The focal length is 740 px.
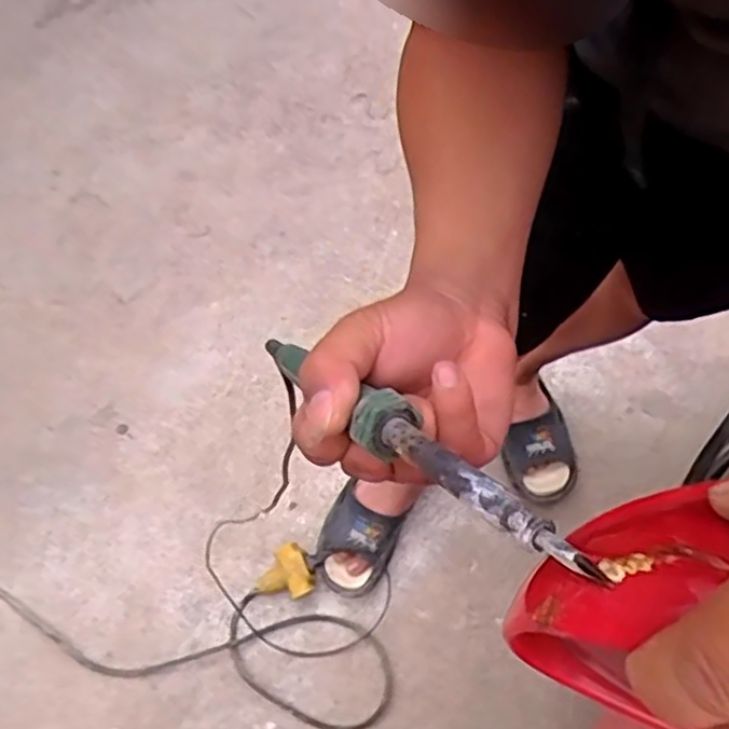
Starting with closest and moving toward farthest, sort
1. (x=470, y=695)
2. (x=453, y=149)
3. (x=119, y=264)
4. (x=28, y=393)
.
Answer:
(x=453, y=149) < (x=470, y=695) < (x=28, y=393) < (x=119, y=264)

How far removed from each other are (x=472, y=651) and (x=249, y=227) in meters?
0.879

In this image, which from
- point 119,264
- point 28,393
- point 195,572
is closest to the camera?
point 195,572

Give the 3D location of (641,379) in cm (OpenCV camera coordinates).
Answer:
(49.6, 2.6, 132.9)

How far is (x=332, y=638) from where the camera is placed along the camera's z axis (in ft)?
3.769

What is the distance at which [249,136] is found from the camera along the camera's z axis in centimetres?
158.6

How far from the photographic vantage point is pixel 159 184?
1.504m

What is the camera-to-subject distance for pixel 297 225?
147.1 centimetres

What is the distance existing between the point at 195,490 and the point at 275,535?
0.516 feet

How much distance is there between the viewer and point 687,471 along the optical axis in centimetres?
123.4

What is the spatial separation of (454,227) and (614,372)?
103.2cm

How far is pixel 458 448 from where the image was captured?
12.51 inches

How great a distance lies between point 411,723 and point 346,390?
93.6cm

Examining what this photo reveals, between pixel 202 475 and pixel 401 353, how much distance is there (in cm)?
98.3

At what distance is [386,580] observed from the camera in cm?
116.4

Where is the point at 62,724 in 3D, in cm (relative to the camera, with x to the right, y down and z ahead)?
(-45.3, 53.9, 110.9)

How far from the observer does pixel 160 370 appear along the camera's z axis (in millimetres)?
1369

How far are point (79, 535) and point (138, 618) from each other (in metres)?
0.171

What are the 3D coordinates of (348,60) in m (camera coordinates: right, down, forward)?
(-0.035, -0.670, 1.635)

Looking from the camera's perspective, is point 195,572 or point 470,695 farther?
point 195,572

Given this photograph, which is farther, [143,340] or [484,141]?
[143,340]

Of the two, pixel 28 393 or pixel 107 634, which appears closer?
pixel 107 634

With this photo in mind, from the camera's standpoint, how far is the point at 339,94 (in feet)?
5.341
